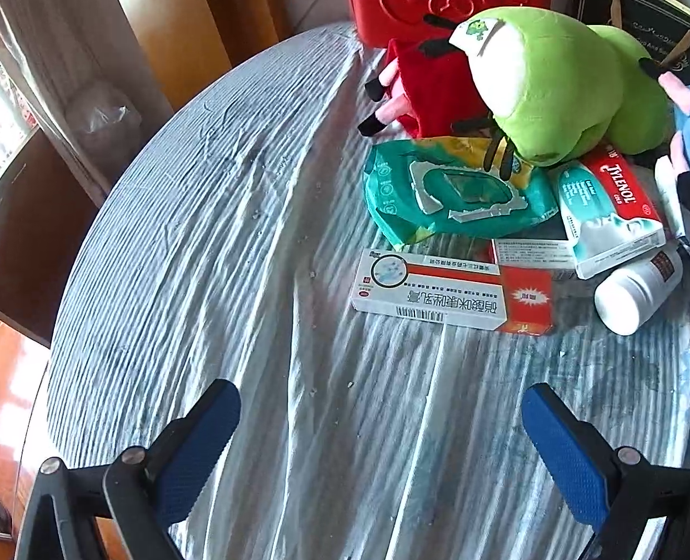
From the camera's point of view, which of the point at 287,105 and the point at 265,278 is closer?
the point at 265,278

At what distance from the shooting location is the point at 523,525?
0.128m

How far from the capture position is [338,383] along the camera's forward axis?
191 mm

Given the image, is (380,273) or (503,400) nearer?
(503,400)

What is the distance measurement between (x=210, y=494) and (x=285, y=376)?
0.093 metres

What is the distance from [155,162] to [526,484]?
47.5 centimetres

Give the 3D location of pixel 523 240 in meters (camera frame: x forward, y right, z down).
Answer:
(0.214, 0.124, -0.028)

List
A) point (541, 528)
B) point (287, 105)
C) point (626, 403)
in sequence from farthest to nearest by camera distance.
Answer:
point (287, 105) > point (626, 403) > point (541, 528)

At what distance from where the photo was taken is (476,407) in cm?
16.8

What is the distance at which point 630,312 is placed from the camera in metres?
0.153

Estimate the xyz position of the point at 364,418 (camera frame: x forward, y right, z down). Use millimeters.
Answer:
(178, 10, 77)

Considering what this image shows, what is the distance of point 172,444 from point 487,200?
232 mm

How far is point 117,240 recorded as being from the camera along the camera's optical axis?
299 millimetres

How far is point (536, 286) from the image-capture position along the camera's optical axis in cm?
19.2

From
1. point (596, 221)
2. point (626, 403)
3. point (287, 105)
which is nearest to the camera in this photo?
point (626, 403)

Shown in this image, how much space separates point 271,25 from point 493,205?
71.2 cm

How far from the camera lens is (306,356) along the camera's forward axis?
0.662 ft

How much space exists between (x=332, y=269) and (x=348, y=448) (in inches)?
4.58

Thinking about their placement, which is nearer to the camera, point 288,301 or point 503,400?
point 503,400

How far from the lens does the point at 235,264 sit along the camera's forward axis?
0.249 m

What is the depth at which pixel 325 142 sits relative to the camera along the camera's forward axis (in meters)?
0.300

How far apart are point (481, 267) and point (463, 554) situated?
17.4cm

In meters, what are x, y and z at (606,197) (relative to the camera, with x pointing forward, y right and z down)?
(0.180, 0.179, -0.059)
